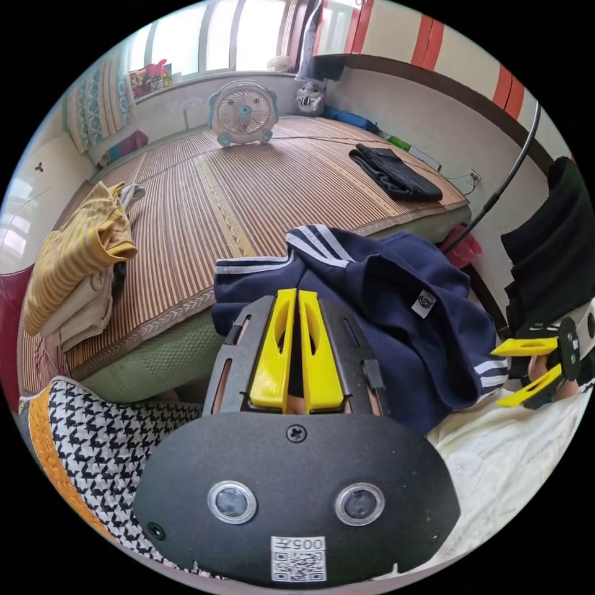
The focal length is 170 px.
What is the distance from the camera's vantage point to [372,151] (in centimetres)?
64.7

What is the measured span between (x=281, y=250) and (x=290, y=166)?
0.47 metres

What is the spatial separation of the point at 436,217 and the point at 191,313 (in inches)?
40.07

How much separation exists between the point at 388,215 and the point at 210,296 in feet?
1.99

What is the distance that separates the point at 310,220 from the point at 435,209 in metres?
0.69

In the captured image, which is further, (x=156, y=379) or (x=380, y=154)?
(x=380, y=154)

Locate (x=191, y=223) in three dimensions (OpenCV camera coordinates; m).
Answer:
(-0.300, -0.213, 0.399)

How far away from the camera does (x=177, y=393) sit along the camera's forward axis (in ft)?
1.68

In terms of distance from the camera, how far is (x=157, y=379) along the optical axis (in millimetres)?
283

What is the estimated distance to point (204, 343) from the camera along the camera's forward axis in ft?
1.06

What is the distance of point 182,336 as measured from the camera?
307 mm

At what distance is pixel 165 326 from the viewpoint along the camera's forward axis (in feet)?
0.96

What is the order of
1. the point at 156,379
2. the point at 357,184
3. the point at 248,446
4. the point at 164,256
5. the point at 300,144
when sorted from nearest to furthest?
the point at 248,446 < the point at 156,379 < the point at 164,256 < the point at 357,184 < the point at 300,144

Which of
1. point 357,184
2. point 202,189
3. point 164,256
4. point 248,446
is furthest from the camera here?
point 357,184

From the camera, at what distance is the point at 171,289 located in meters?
0.32

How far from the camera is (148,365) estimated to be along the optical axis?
0.893 feet

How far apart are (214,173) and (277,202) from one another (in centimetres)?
32.6

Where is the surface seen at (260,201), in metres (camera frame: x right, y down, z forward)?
(-0.119, -0.301, 0.471)

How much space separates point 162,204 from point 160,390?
0.57 metres

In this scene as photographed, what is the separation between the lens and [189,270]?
34.7cm

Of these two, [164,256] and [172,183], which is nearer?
[164,256]

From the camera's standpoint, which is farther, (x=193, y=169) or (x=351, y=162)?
(x=351, y=162)

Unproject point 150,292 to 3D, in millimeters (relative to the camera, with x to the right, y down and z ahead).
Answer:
(-345, -19, 313)
